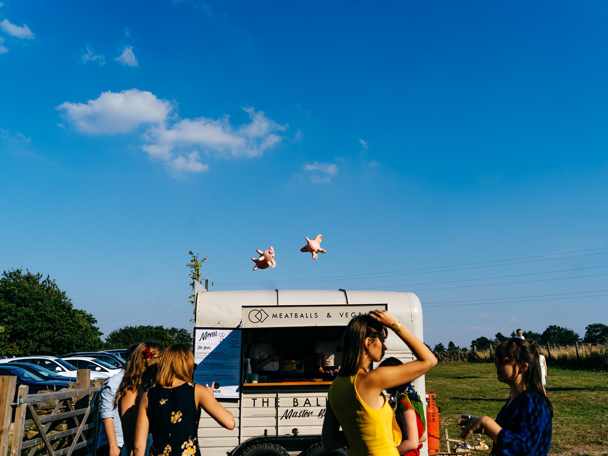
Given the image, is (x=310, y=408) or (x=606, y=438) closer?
(x=310, y=408)

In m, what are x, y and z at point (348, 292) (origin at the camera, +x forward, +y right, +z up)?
(7.31, 0.69, -1.00)

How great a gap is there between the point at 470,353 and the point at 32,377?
3005 centimetres

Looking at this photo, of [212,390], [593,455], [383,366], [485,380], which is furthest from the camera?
[485,380]

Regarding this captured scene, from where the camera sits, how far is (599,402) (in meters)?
11.7

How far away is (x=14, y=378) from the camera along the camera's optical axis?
237 inches

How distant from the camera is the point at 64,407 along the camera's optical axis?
10.1m

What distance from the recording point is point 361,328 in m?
2.64

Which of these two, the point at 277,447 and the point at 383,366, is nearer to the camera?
the point at 383,366

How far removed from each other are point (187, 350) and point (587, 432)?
895 centimetres

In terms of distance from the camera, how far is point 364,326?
8.67 ft

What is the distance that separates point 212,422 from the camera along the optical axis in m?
6.67

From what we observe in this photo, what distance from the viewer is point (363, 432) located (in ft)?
8.40

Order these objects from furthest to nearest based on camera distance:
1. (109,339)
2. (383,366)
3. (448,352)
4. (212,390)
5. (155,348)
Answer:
(109,339) → (448,352) → (212,390) → (155,348) → (383,366)

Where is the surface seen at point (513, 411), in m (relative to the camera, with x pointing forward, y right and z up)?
(2.91, 1.29, -1.13)

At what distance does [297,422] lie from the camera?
669cm

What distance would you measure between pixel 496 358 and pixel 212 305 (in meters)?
4.65

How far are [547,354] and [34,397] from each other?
27052mm

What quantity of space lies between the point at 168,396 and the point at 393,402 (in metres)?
1.51

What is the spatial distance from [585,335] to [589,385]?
248ft

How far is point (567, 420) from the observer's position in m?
10.2

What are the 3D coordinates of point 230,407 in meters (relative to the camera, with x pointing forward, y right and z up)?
(6.72, -1.03, -2.53)
